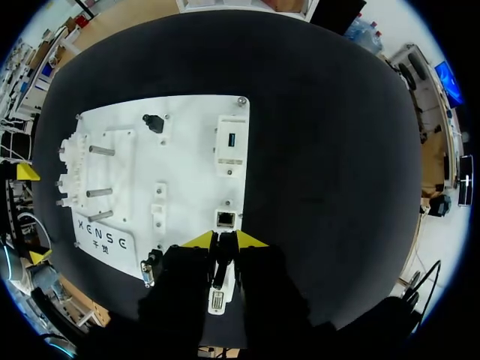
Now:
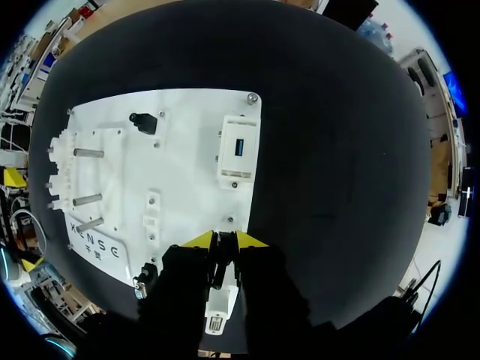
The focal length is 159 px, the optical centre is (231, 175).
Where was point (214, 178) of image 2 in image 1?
[212, 167]
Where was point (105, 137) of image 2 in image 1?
[116, 138]
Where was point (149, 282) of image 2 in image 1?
[156, 265]
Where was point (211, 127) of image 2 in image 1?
[209, 126]
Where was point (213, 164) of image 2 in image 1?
[211, 155]
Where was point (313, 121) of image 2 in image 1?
[296, 117]
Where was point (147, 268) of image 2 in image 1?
[154, 253]
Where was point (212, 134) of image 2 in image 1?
[210, 131]
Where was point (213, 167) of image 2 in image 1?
[211, 158]
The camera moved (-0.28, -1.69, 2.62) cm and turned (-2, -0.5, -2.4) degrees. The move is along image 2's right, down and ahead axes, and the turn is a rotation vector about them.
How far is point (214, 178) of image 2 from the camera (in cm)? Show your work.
Same point in image 1: (212, 167)
Lens distortion: small
With the camera's turn undone = (212, 167) rotated by (2, 0.5, 2.4) degrees = (214, 161)
Disparity in y = 161 - 178 = -17 px
Pixels from centre = 161 - 175 = -14 px
Depth = (focal length * move down - pixels from centre * move ahead) / disparity = (159 * (-1.69) - (-14) * 2.62) / (-17) = (-268.71 - (-36.68)) / (-17) = -232.03 / (-17) = 13.6 cm
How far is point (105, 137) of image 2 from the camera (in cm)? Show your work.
Same point in image 1: (116, 138)
Lens distortion: too large to triangulate
Estimated depth ≈ 13.6 cm
